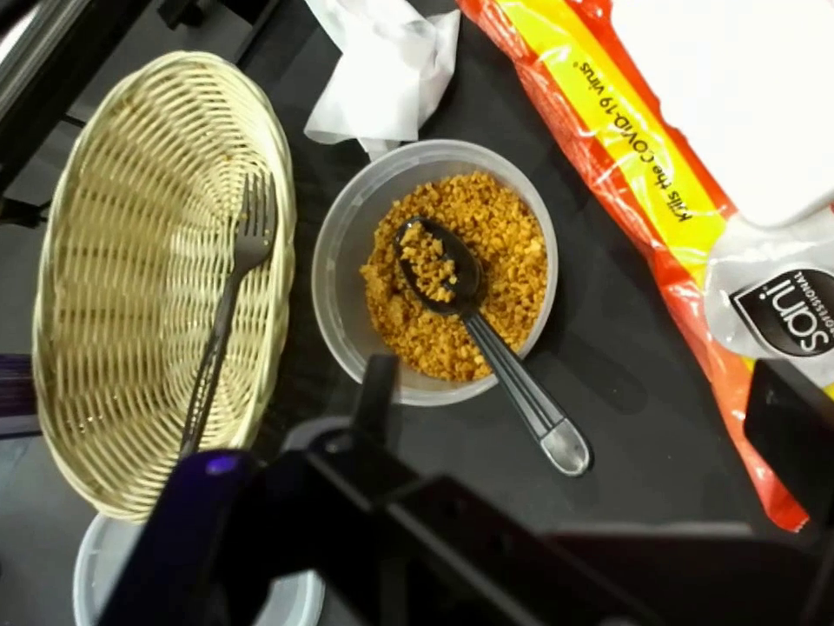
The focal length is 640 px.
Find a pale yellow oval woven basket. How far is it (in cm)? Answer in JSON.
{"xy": [130, 286], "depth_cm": 37.4}
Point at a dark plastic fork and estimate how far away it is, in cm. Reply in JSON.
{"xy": [224, 305], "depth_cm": 33.9}
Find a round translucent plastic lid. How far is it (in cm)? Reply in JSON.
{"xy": [108, 557], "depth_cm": 37.8}
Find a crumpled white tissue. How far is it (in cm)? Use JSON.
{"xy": [392, 74], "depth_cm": 31.8}
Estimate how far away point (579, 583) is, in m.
0.07
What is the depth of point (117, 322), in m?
0.37
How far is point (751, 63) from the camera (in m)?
0.23
